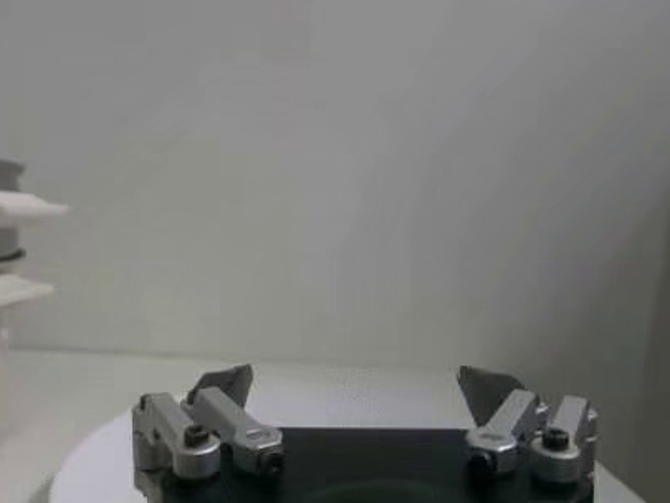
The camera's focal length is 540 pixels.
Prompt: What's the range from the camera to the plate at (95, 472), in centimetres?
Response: The plate at (95, 472) lies at roughly 34.8 centimetres from the camera.

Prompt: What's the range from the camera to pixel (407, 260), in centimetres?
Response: Pixel (407, 260) lies at roughly 74.5 centimetres from the camera.

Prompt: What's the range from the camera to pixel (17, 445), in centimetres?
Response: Pixel (17, 445) lies at roughly 42.8 centimetres from the camera.

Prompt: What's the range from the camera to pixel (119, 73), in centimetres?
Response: Pixel (119, 73) lies at roughly 67.0 centimetres from the camera.

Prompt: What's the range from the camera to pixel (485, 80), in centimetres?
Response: Pixel (485, 80) lies at roughly 73.2 centimetres from the camera.

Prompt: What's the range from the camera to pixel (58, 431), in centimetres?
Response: Pixel (58, 431) lies at roughly 46.0 centimetres from the camera.

